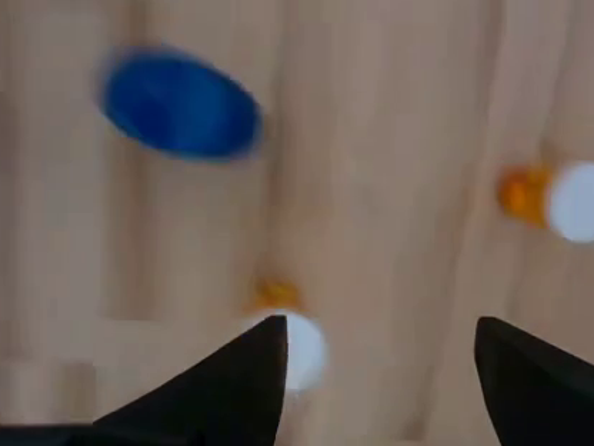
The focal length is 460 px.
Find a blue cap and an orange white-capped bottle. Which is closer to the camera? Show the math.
Blue cap: at (177, 106), depth ≈ 18.2 cm
Orange white-capped bottle: at (564, 197), depth ≈ 25.9 cm
Depths: 18.2 < 25.9
Answer: blue cap
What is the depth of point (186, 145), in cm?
18.9
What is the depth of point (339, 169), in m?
0.294
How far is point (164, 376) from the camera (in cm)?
30.0
